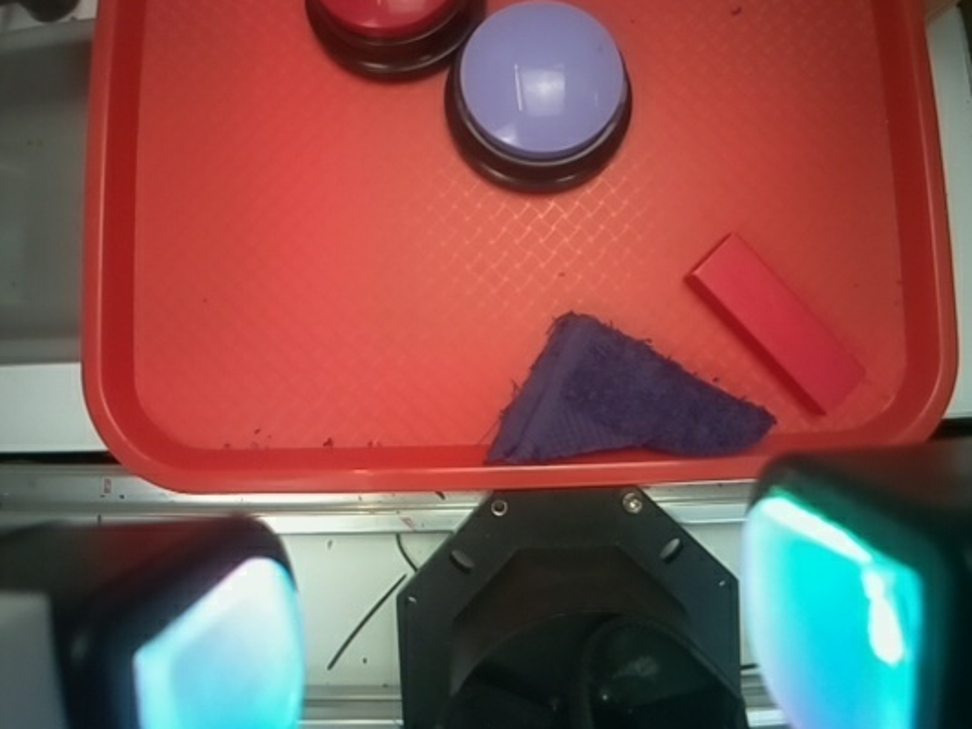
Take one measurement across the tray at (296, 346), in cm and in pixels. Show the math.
True span ≈ 41.4 cm
Edge pixels: (88, 190), (943, 190)
Span in pixels = 943 - 88 = 855 px
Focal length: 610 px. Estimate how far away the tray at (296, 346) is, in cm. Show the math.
Depth = focal length × true span / span in pixels = 610 × 41.4 / 855 = 29.5 cm
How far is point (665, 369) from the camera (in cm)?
27.5
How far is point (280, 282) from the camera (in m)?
0.289
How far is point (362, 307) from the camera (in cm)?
28.9
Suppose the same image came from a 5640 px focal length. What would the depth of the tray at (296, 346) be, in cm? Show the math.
Depth = focal length × true span / span in pixels = 5640 × 41.4 / 855 = 273.1 cm
